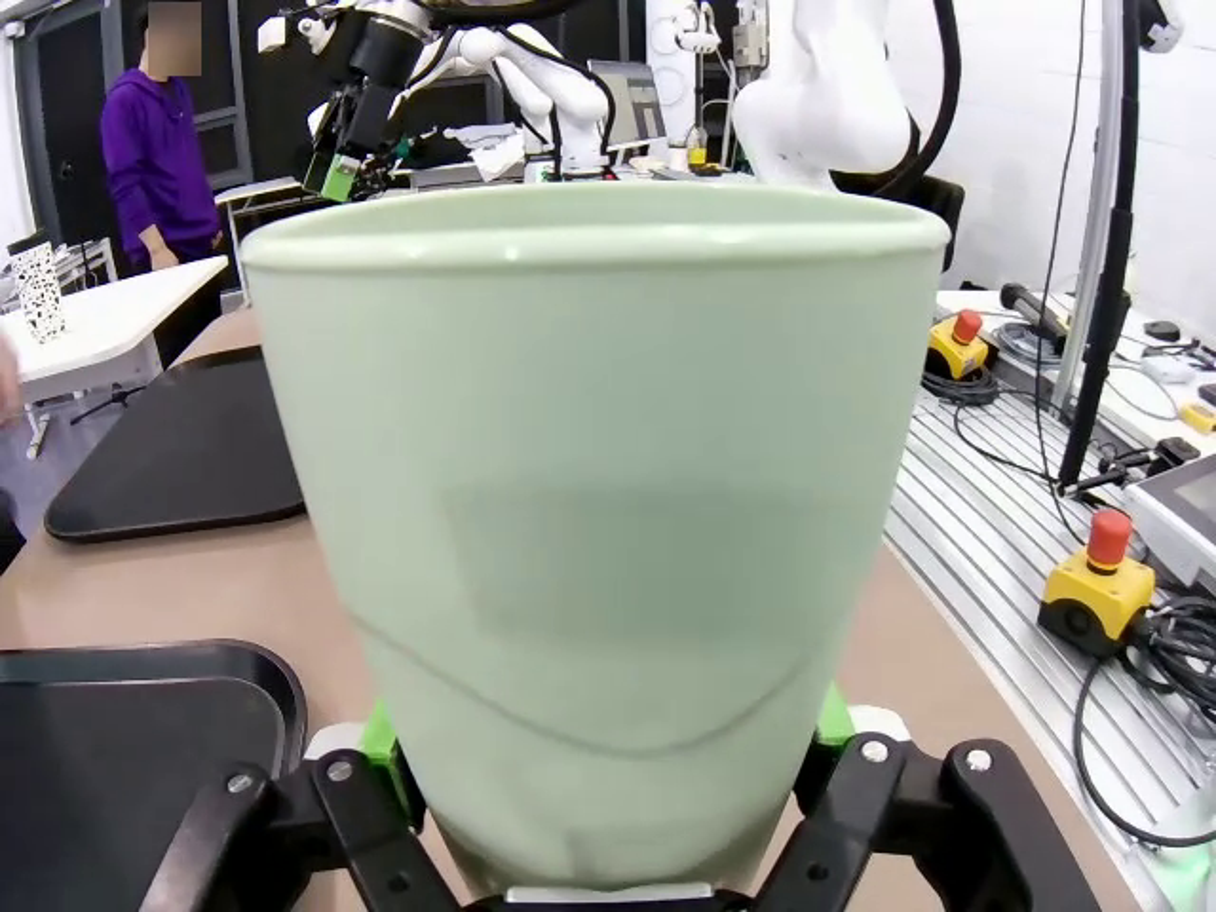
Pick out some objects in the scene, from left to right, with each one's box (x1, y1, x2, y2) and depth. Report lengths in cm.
- black tray: [0, 640, 308, 912]; 24.4 cm
- white table: [0, 256, 228, 460]; 82.0 cm
- white patterned cup: [8, 232, 66, 344]; 79.3 cm
- black tray: [44, 348, 304, 543]; 50.8 cm
- white table: [215, 177, 317, 293]; 386.7 cm
- computer monitor: [589, 61, 667, 150]; 276.6 cm
- white table: [939, 291, 1216, 456]; 74.0 cm
- red emergency stop button: [952, 310, 982, 344]; 85.2 cm
- red emergency stop button: [1087, 509, 1132, 568]; 43.3 cm

